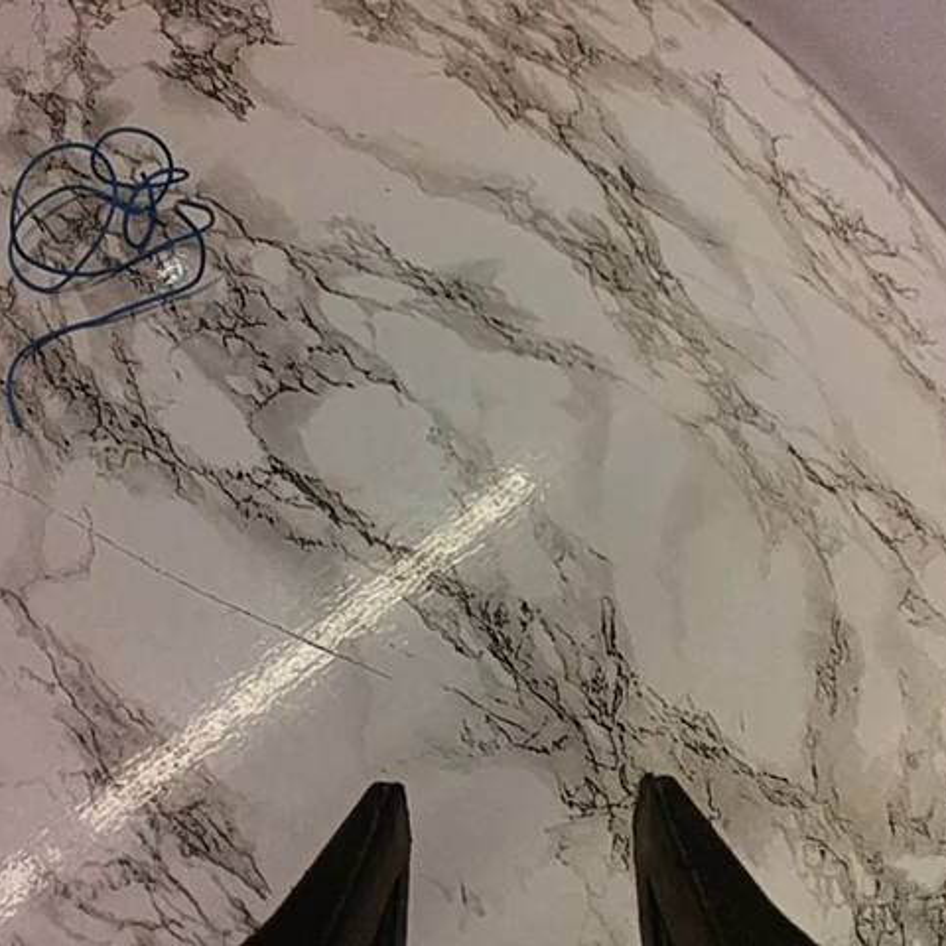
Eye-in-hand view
> Need to align with the blue knot @ <101, 215>: what's my horizontal and vertical correction? I need it in cm. Roughly is fine. Say it as you would aloud.
Left seventeen centimetres; up eight centimetres
> How far ahead of the fingertips is the blue knot @ <101, 215>, measured along the gripper's pointing direction? I need it in cm. Roughly is fine. Say it as you would aloud.
Nineteen centimetres
